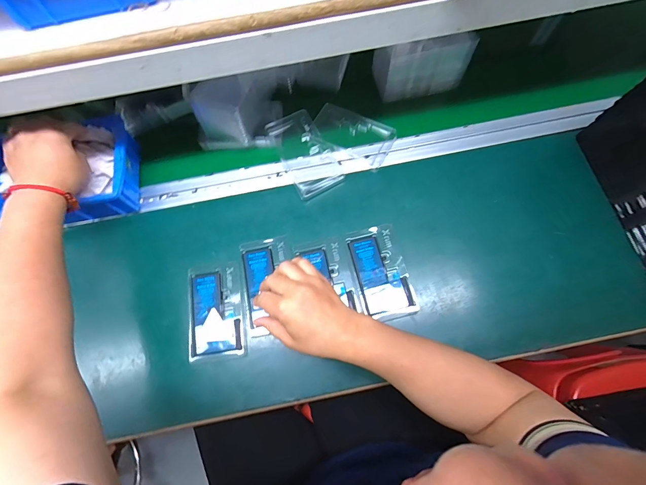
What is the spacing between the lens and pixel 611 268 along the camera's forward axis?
1.420 feet

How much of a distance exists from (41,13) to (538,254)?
2.009ft

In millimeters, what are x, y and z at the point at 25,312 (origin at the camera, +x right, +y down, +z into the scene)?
(-267, 63, 283)

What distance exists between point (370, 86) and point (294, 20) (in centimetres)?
28.3

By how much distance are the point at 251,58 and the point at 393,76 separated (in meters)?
0.253

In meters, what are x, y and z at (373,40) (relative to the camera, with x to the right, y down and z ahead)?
(0.052, -0.205, 0.321)

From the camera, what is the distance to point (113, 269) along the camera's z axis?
580mm

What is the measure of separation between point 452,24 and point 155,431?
1.867 feet

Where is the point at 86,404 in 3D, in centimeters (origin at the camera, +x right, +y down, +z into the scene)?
(-21.5, 14.7, 28.6)

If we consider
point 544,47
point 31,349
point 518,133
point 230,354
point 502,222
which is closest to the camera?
point 31,349

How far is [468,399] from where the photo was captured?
0.329m

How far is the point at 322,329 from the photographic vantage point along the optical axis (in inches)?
12.90

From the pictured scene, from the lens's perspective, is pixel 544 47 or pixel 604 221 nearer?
pixel 604 221

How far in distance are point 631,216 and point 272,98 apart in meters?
0.545

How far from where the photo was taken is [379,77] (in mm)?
502

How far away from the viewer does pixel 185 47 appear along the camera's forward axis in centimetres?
28.9

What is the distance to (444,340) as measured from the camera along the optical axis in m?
0.408

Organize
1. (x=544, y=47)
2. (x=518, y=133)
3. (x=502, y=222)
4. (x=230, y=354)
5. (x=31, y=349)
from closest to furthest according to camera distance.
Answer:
(x=31, y=349) < (x=230, y=354) < (x=502, y=222) < (x=518, y=133) < (x=544, y=47)

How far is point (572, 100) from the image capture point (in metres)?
0.489

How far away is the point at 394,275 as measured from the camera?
0.428 meters

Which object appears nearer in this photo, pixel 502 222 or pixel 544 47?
pixel 502 222

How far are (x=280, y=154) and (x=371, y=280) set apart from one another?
0.807ft

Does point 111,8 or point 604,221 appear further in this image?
point 604,221
